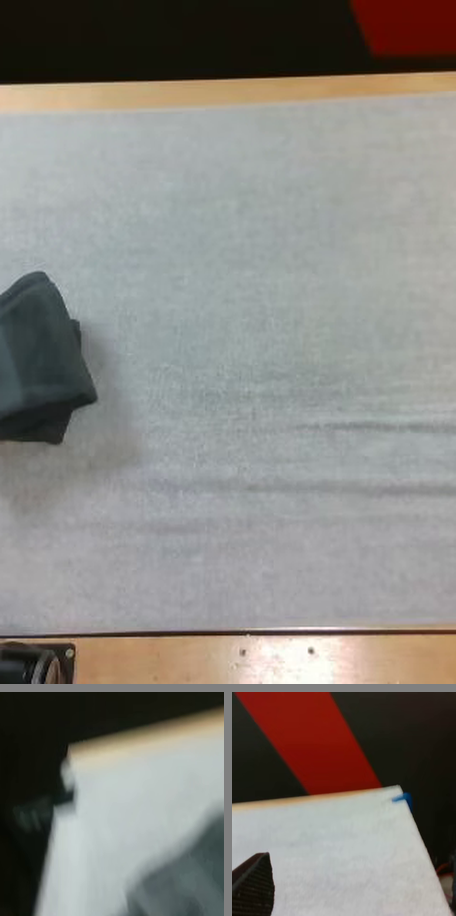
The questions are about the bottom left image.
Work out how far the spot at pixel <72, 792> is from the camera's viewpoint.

~83.7 centimetres

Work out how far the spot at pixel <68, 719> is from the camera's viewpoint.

~108.1 centimetres

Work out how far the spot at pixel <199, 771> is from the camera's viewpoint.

~77.6 centimetres

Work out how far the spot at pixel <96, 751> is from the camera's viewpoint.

~91.8 centimetres

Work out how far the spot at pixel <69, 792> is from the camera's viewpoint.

~84.0 centimetres

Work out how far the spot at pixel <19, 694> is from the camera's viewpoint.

~106.2 centimetres

